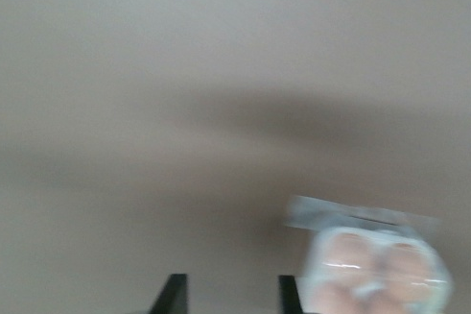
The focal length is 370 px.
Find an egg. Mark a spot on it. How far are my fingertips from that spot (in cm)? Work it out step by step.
Where the fingertips would meet: at (231, 295), depth ~ 16.4 cm
Egg: at (349, 253), depth ~ 29.6 cm
Ahead = object depth - fingertip depth = 29.6 - 16.4 = 13.2 cm
Right of the fingertips ~ 8.6 cm
Down from the fingertips ~ 1.7 cm
Straight-line distance = sqrt(ahead**2 + right**2 + down**2) = sqrt(13.2**2 + 8.6**2 + 1.7**2) = 15.8 cm
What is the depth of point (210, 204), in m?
0.326
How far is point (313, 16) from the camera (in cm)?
27.8
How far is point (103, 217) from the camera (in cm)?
33.0
